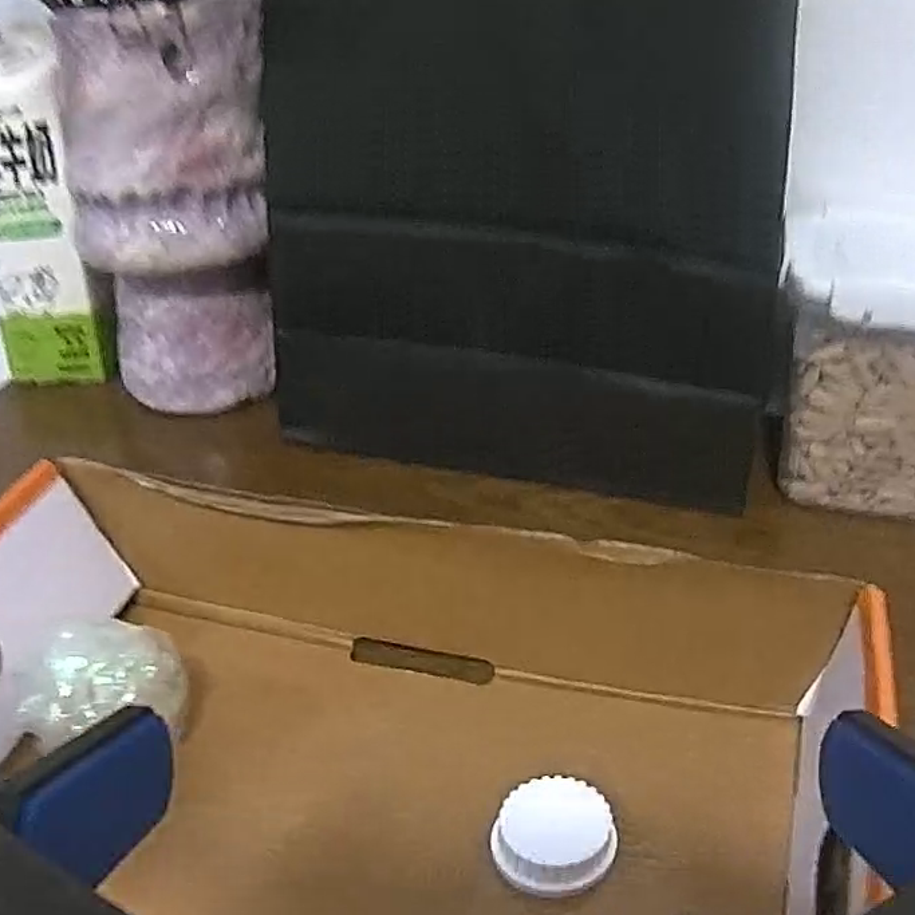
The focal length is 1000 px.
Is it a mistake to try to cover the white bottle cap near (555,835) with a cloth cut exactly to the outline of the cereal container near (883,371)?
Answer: No.
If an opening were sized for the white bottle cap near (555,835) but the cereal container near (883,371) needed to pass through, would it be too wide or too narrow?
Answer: Too narrow.
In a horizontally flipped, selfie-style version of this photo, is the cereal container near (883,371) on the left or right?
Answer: Left.
